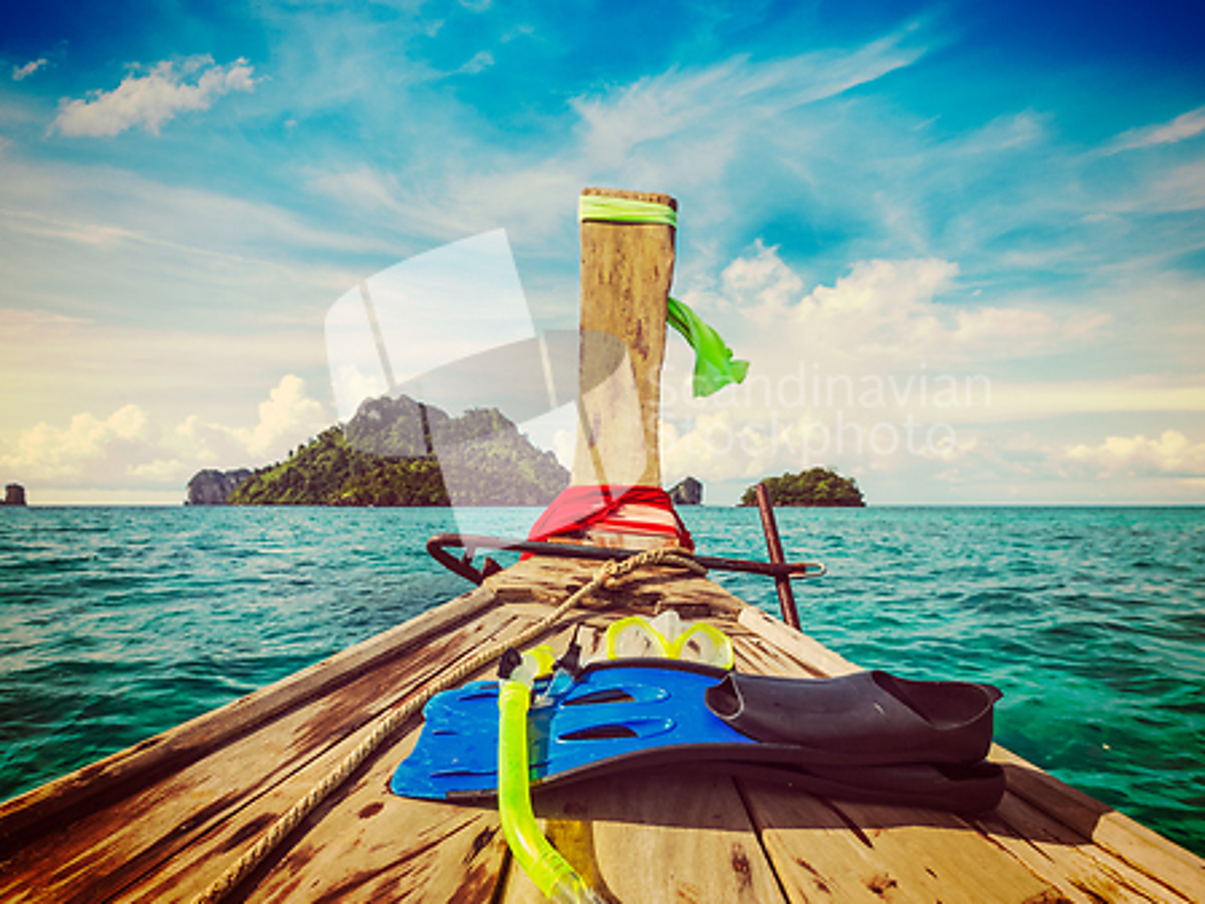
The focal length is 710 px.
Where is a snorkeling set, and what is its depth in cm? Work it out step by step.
Position in the image: (696, 730)
Edges: (411, 752), (991, 725)
Size in pixels = √((991 − 411)² + (752 − 725)²) = 581 px
Real size ≈ 59.0 cm
Depth = focal length × real size / size in pixels = 710 × 59.0 / 581 = 72.1 cm
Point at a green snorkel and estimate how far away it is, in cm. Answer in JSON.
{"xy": [527, 827], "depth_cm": 61.8}
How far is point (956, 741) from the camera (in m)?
0.701
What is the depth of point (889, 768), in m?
0.713
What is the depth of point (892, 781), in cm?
70.4
